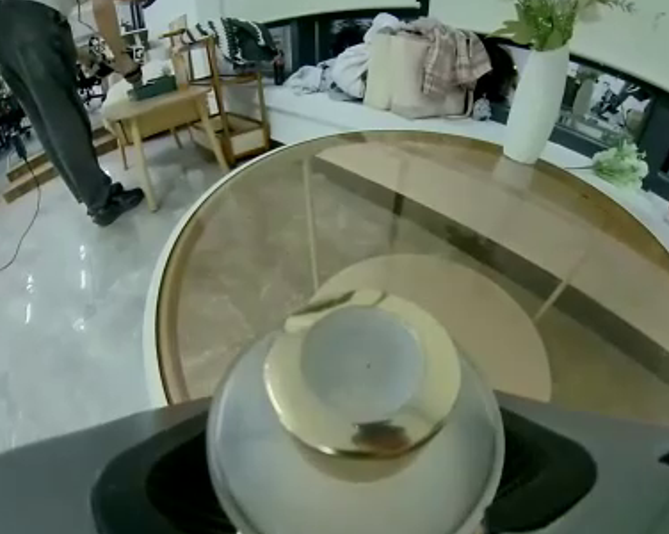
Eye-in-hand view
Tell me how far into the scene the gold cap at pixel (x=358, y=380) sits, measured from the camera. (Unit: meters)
0.071 m
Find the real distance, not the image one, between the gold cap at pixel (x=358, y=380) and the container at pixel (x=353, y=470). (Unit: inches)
1.1 in
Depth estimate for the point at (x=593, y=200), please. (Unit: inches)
12.5 in
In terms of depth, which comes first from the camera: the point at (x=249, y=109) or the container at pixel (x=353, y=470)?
The container at pixel (x=353, y=470)
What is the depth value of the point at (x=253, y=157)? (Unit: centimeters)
153.8 cm
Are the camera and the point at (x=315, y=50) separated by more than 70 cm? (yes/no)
Yes
